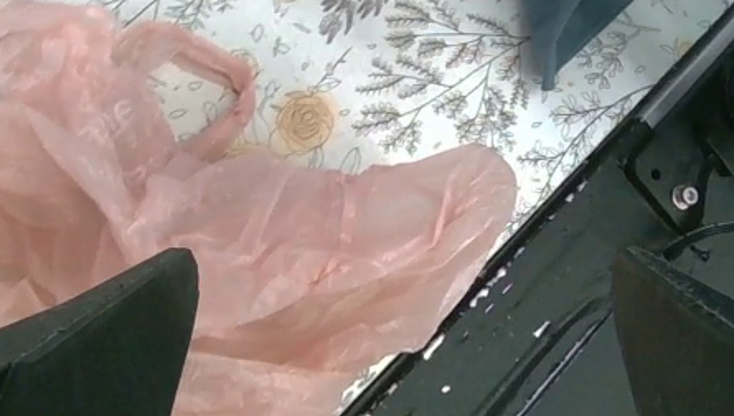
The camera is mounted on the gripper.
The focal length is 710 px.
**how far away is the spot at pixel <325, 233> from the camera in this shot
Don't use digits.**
twenty-five centimetres

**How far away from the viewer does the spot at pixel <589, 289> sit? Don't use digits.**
thirty-seven centimetres

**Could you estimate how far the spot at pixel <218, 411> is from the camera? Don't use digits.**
twenty-four centimetres

